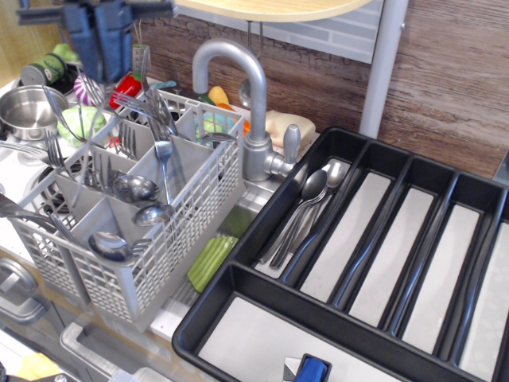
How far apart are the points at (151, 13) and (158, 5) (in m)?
0.006
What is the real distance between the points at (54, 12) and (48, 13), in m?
0.004
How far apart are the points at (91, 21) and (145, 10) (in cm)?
3.6
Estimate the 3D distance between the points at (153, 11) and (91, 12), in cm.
4.0
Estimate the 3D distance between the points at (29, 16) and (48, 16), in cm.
1.3
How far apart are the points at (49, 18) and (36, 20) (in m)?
0.009
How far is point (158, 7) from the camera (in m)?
0.304
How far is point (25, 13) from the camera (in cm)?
30.4
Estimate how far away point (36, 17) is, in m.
0.306
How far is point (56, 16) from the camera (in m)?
0.305
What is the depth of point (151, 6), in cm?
30.3
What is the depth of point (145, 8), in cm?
30.4
